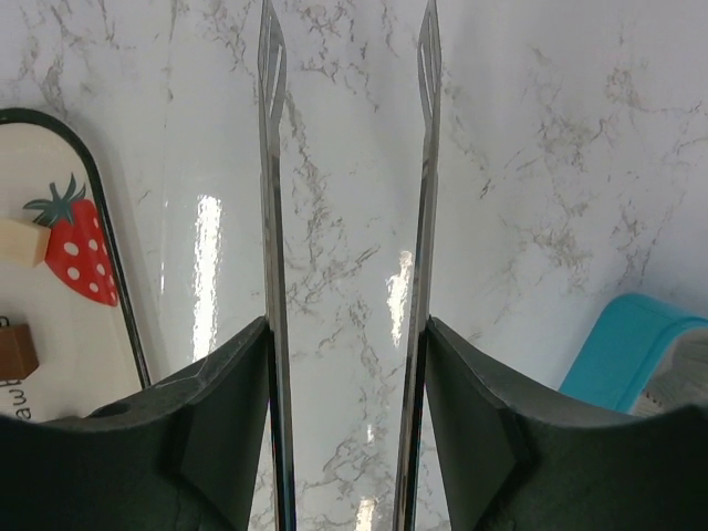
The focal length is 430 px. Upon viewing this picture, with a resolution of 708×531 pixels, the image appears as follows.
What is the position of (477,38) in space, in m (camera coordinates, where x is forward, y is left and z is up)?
(0.258, -0.075, 0.137)

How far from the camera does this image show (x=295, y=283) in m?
0.287

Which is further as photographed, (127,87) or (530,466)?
(127,87)

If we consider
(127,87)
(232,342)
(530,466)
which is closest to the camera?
(530,466)

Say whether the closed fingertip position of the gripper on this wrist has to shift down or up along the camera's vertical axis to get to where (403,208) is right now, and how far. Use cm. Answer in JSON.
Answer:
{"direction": "up", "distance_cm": 5.8}

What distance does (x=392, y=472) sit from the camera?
1.031ft

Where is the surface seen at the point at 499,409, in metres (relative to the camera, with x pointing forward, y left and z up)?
(0.073, -0.025, -0.024)

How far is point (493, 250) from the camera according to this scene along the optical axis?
0.282m

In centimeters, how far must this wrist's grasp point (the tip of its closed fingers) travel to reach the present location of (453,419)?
5.4

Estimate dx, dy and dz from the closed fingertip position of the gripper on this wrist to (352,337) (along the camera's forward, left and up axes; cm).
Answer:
(14.5, -0.2, -2.8)

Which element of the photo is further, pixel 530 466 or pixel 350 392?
pixel 350 392

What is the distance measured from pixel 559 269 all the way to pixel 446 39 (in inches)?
6.38

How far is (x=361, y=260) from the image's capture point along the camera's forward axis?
284mm

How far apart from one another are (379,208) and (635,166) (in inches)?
6.45

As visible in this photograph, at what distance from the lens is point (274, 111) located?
0.874 ft

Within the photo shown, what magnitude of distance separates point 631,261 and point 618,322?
4.3 centimetres

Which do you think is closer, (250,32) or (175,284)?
(250,32)

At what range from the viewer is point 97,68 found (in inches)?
10.34

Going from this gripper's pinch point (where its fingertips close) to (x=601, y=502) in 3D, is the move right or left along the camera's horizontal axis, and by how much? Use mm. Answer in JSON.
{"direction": "right", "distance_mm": 31}

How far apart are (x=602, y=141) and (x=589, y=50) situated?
5.5cm

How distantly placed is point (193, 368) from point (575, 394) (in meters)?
0.266

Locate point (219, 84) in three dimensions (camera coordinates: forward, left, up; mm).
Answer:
(264, 81, 112)

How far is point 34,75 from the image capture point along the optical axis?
0.264 metres

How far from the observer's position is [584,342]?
294 millimetres

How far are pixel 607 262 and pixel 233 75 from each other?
0.267 meters

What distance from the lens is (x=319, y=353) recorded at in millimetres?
297

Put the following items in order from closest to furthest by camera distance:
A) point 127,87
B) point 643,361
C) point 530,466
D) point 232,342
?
1. point 530,466
2. point 232,342
3. point 643,361
4. point 127,87
